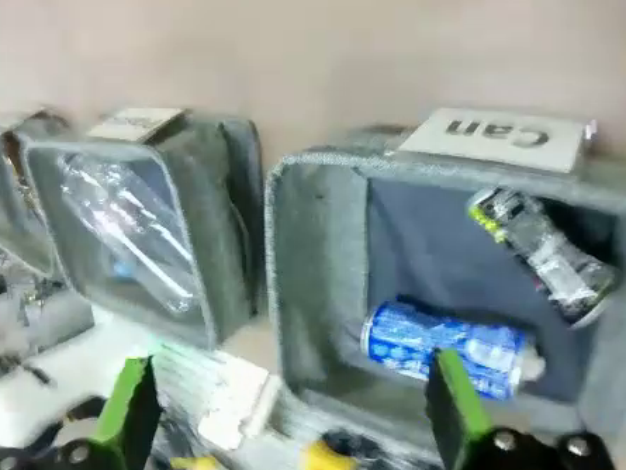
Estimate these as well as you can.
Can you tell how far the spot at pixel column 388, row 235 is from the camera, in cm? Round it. roughly 42 centimeters
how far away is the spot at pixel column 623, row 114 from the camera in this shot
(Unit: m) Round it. roughly 0.29 meters
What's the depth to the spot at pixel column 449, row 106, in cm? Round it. roughly 36 centimeters
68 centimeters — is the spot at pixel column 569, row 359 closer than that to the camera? yep
